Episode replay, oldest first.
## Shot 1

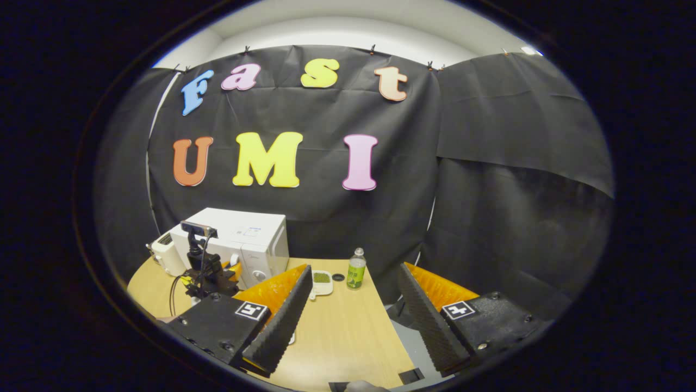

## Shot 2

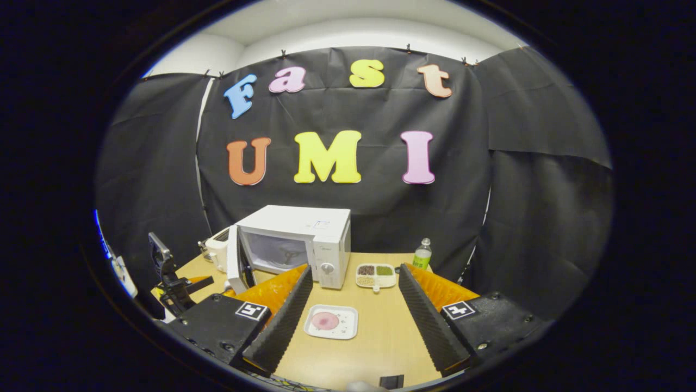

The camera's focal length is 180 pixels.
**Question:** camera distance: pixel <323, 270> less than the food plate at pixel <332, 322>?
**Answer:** no

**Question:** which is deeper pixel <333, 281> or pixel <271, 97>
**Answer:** pixel <271, 97>

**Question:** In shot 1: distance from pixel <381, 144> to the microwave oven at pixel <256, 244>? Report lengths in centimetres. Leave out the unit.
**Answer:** 77.1

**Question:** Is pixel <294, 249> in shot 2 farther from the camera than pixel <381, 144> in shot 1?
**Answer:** no

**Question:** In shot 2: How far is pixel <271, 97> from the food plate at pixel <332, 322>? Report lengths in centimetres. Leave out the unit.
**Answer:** 125.6

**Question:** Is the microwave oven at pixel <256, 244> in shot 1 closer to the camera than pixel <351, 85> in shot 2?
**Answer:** yes

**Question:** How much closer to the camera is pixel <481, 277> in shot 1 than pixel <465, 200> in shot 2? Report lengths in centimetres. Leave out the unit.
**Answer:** 28.7

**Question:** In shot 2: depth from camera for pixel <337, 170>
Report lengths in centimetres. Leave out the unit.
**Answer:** 91.6

